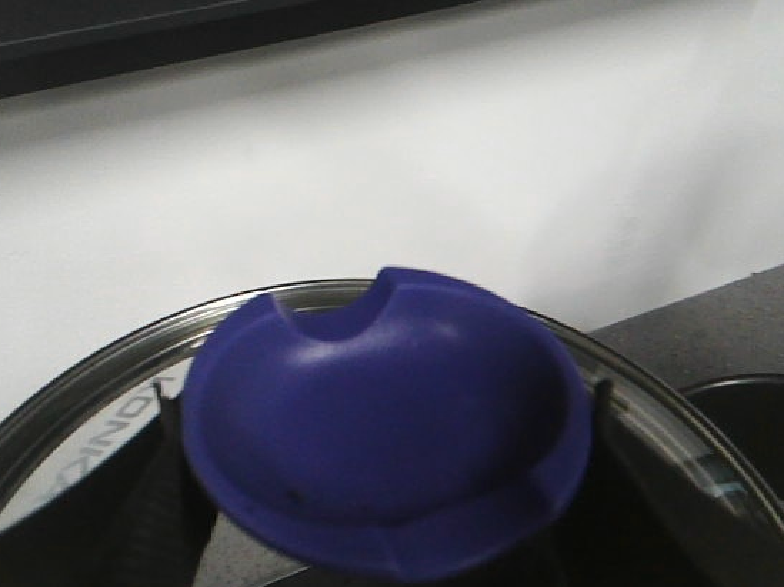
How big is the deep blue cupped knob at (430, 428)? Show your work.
Actual size ≈ 5.2 cm
Opposite edges: (184, 388), (587, 455)
Size in pixels = √((587 - 184)² + (455 - 388)²) = 409 px
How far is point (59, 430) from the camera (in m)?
0.197
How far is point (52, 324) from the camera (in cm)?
39.7
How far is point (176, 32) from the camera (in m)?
0.273
